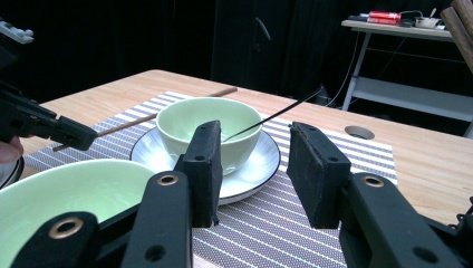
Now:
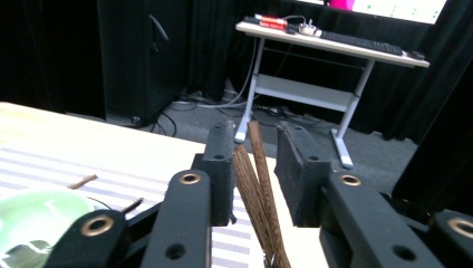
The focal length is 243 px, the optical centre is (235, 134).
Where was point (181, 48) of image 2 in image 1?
[278, 52]
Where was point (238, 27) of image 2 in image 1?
[343, 23]
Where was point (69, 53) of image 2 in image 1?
[188, 52]
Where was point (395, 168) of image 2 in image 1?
out of view
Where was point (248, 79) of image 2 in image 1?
[345, 83]
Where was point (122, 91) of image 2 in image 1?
hidden
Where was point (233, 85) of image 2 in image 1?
[327, 90]
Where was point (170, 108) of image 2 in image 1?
hidden
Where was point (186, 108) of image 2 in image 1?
hidden
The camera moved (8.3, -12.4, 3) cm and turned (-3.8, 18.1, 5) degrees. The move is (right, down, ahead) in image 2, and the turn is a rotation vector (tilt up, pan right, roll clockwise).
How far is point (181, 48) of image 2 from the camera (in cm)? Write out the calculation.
In image 1: (278, 52)
Lens distortion: small
Without the rotation = (278, 52) rotated by (3.8, -18.1, -5) degrees = (192, 33)
Parallax in y = 33 - 48 = -15 px
Pixels from centre = 33 - 134 = -101 px
Depth = (focal length * move down - pixels from centre * move ahead) / parallax = (243 * (-12.4) - (-101) * 3) / (-15) = (-3013.2 - (-303)) / (-15) = -2710.2 / (-15) = 180.7 cm
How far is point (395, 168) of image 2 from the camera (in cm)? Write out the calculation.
In image 1: out of view, so can't triangulate
Depth ≈ 171.3 cm
